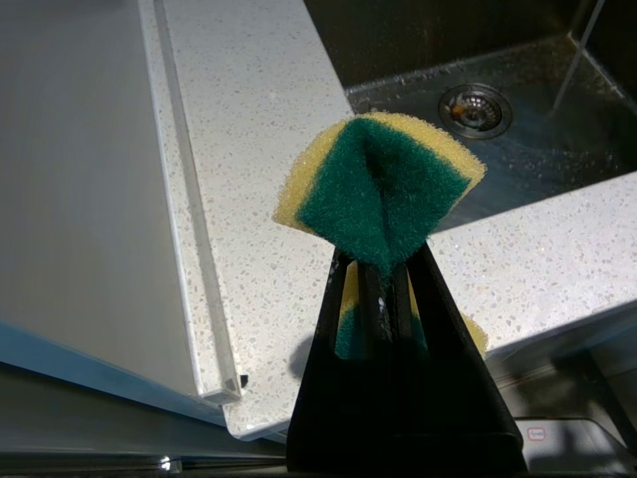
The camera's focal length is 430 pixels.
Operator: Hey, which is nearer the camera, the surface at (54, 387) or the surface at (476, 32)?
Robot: The surface at (54, 387).
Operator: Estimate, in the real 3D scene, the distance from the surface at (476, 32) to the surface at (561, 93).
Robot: ~17.2 centimetres.
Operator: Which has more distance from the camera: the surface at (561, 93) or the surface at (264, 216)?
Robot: The surface at (561, 93).
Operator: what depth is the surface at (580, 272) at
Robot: ~31.0 centimetres.
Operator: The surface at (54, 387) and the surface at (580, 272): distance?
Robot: ~33.1 centimetres.
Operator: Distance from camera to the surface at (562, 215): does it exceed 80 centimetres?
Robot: No.
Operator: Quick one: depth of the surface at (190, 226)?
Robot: ~31.9 centimetres.
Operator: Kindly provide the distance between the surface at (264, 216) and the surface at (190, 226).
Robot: ~5.8 centimetres.
